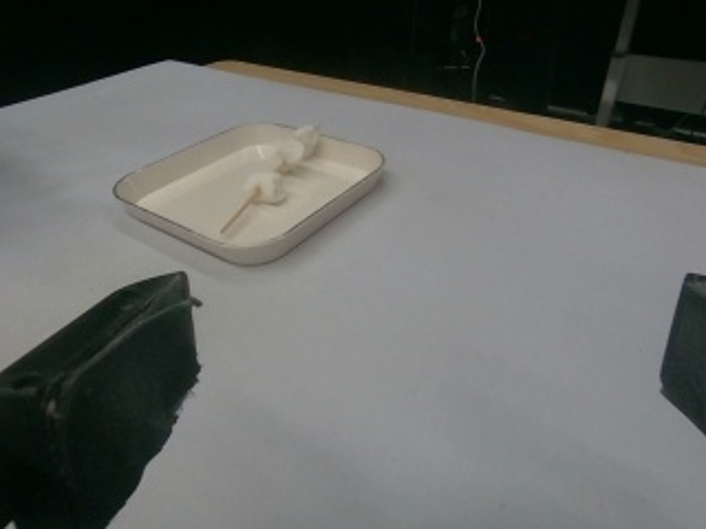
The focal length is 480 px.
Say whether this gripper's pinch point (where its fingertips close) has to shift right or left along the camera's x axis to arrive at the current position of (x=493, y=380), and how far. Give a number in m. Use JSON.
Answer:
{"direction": "right", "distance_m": 0.046}

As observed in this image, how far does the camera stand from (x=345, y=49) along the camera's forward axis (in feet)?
4.878

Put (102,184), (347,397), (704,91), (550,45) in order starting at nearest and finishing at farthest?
1. (347,397)
2. (102,184)
3. (704,91)
4. (550,45)

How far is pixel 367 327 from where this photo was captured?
23.7 centimetres

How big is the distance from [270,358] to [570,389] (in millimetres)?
134

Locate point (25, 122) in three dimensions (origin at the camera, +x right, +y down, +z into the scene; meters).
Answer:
(-0.333, -0.145, 0.504)

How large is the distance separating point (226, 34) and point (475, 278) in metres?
1.189

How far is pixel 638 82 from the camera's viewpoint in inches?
58.60

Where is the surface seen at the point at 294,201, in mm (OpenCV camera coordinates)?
(-40, -44, 340)

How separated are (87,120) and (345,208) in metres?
0.336

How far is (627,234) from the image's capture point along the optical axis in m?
0.285

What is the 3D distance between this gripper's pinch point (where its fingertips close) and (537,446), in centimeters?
10.8

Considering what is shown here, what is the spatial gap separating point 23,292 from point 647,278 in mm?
347

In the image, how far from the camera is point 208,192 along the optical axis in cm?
35.7

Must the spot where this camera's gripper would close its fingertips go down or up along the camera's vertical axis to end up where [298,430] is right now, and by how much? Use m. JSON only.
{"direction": "down", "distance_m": 0.060}

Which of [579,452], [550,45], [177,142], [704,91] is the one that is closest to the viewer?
[579,452]

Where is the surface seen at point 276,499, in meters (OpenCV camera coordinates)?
(-0.027, 0.084, 0.172)

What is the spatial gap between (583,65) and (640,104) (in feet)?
0.754

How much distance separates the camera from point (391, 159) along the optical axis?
0.389 meters

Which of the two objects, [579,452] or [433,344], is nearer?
[579,452]

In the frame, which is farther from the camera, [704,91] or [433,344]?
[704,91]

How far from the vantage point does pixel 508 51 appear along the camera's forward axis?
5.644 ft

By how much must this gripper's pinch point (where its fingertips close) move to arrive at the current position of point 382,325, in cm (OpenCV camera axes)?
(0.0, 2.4, 12.6)

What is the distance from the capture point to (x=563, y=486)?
166 millimetres

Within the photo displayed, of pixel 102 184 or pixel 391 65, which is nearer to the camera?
pixel 102 184

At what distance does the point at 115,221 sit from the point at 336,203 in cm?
15.3

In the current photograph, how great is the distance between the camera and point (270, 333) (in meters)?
0.238
